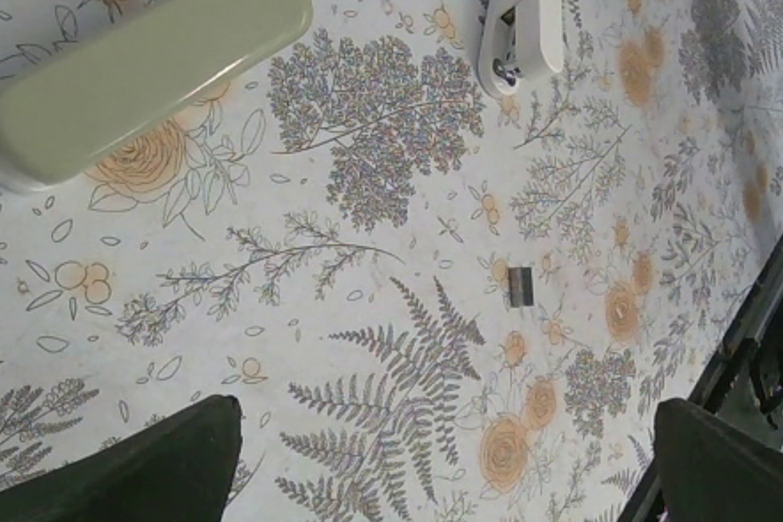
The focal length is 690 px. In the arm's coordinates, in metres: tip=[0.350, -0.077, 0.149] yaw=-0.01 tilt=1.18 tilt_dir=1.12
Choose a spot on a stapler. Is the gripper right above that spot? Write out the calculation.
Stapler: at (523, 43)
Spot straight below the gripper: (170, 406)
Offset right in the picture ~ 0.153 m
Offset up in the picture ~ 0.183 m
Picture right, in the arm's axes = (cos(yaw), sin(yaw)) = (cos(-0.01), sin(-0.01)) = (1.000, -0.010)
Picture up, in the arm's axes = (-sin(yaw), cos(yaw)) = (0.010, 1.000)
Move = offset right * picture right + offset up * picture up = 0.153 * (1.000, -0.010) + 0.183 * (0.010, 1.000) = (0.155, 0.181) m
Target = tip + move = (0.350, -0.077) + (0.155, 0.181) = (0.505, 0.104) m
Distance to move = sqrt(0.155**2 + 0.181**2) = 0.238 m
Lined up (within 0.02 m)? 0.238 >= 0.02, so no
